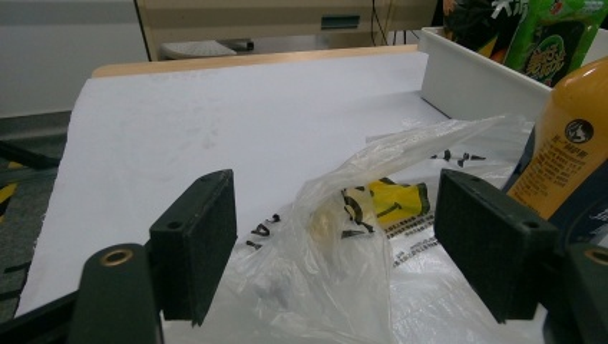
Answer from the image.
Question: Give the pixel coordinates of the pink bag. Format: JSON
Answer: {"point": null}

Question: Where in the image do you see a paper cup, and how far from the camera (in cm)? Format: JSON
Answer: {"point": null, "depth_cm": null}

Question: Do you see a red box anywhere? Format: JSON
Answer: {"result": false}

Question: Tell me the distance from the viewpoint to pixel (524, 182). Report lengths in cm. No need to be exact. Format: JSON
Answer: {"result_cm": 17}

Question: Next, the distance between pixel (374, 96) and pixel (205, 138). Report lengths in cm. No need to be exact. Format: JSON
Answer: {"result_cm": 22}

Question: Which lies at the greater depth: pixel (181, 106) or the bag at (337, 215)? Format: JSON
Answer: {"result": "pixel (181, 106)"}

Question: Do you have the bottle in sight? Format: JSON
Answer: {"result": true}

